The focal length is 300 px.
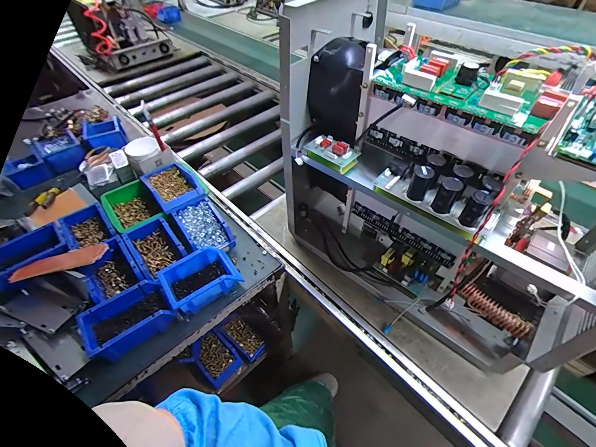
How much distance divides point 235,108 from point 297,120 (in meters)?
0.85

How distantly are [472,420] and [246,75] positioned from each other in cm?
145.9

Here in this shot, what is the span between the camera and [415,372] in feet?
1.96

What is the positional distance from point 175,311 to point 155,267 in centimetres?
15.2

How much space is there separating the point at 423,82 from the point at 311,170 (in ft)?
1.12

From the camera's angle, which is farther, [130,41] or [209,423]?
[130,41]

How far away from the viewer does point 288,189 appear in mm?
699

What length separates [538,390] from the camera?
1.890 ft

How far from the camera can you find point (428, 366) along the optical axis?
0.60 metres

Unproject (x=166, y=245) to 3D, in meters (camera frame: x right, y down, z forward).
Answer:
(-0.320, 0.053, 0.729)

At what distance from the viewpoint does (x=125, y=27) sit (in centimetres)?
127.7

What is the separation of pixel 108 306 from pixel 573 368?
5.333 feet

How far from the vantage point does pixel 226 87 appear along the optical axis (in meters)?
1.41

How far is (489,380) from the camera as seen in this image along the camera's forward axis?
1.907 feet

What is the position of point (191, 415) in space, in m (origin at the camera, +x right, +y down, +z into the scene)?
(-0.126, 0.227, 0.354)

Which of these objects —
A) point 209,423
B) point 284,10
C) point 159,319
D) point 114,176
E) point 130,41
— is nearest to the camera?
point 209,423

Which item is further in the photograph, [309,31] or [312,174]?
[312,174]

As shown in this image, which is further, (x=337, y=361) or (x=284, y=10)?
(x=337, y=361)

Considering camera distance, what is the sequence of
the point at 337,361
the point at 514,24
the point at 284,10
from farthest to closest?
the point at 337,361
the point at 514,24
the point at 284,10

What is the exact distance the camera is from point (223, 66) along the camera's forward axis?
1.59 metres

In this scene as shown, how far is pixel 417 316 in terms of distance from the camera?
0.64 m

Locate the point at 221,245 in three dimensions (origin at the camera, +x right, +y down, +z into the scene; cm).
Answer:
(-18.9, 5.5, 73.9)

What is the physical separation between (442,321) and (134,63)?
1682mm
